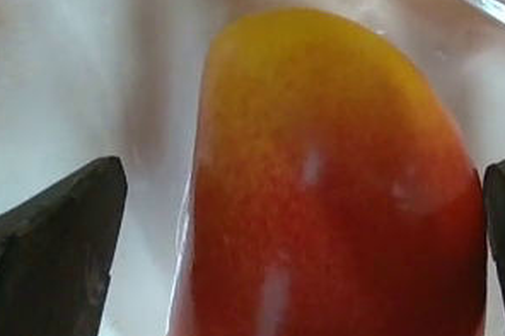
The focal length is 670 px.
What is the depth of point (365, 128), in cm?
12.1
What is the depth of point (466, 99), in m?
0.169
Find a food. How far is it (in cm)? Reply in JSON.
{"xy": [328, 314], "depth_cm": 11.2}
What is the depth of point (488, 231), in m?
0.144
